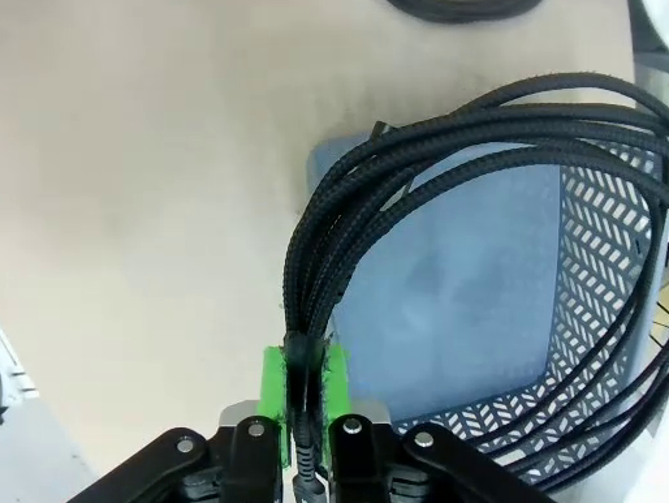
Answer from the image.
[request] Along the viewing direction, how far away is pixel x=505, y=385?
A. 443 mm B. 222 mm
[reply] A.
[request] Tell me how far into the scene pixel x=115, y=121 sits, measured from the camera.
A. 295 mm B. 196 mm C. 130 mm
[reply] A.
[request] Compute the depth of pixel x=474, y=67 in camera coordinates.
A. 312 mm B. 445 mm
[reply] A.
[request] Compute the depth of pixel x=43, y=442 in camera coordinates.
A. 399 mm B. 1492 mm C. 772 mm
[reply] B.
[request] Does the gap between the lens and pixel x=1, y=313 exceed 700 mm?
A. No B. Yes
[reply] A.
